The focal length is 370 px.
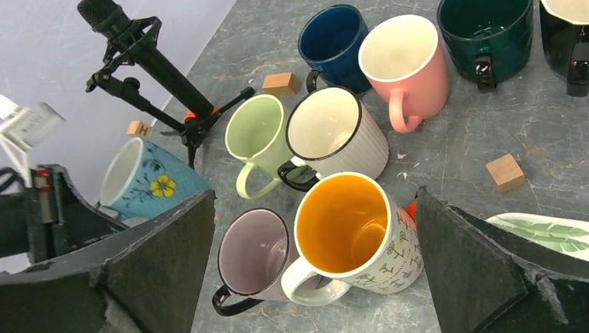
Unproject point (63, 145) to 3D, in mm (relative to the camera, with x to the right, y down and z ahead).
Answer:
(-426, -39, 706)

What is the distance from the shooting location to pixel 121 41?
512 mm

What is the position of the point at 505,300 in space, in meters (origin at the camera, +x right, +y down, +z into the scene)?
(0.044, 0.028, 0.075)

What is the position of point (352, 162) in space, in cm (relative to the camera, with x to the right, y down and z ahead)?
(6.1, -0.4, 37.9)

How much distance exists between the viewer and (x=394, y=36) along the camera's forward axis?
38.3cm

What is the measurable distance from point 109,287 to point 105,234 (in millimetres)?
350

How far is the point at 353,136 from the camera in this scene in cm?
35.6

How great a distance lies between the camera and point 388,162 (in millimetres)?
431

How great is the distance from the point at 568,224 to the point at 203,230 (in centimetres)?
31.1

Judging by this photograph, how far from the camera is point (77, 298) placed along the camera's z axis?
0.219 ft

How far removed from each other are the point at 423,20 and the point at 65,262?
0.364m

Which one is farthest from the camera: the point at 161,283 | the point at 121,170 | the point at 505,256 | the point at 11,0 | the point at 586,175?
the point at 11,0

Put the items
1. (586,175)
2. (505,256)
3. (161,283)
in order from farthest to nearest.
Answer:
(586,175), (161,283), (505,256)

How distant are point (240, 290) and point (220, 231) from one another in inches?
6.61

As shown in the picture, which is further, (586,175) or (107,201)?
(107,201)

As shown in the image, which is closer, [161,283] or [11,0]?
[161,283]

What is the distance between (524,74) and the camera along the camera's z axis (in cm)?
38.3

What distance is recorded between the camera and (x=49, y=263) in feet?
0.273

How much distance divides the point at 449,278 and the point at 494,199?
28.7cm

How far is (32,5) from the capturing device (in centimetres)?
60.2

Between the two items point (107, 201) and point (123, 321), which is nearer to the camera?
point (123, 321)

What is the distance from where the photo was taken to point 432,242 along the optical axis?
0.123 metres
